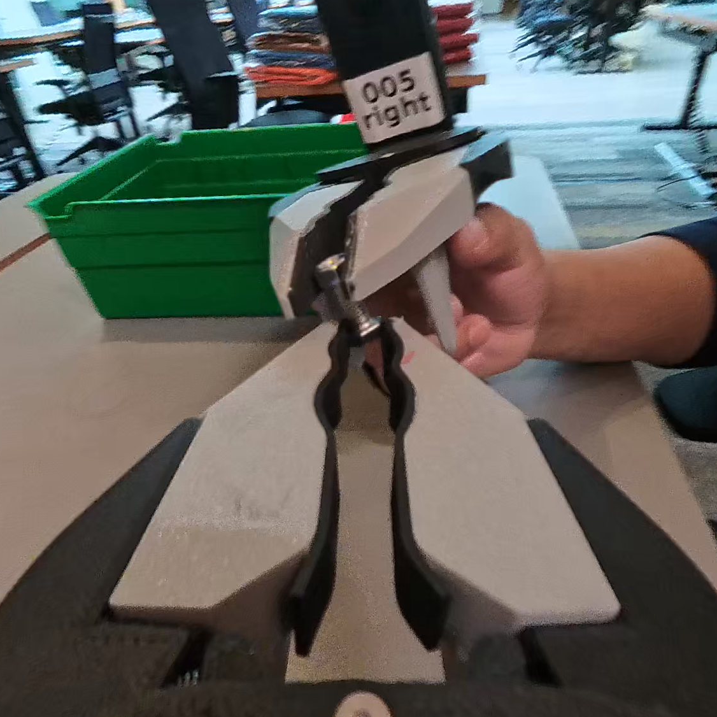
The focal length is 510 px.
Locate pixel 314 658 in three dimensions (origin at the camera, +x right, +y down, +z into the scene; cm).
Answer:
(-1.7, 11.9, 20.1)

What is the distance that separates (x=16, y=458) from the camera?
30.9 centimetres

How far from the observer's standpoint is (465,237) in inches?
7.08

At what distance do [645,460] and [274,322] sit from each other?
0.28 m

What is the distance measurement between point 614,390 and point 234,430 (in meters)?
0.29

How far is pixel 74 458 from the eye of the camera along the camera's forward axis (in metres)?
0.30

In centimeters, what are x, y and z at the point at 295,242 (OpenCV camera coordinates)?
(-1.6, -2.9, 13.1)

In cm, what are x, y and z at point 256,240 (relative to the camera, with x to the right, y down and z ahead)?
(-7.2, -8.4, 37.2)

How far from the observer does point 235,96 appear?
2.15 m

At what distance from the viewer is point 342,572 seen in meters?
0.23

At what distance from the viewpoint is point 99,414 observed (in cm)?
33.7

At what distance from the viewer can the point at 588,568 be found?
0.222 feet

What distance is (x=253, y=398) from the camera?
10.0cm

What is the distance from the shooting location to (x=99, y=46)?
11.116 ft
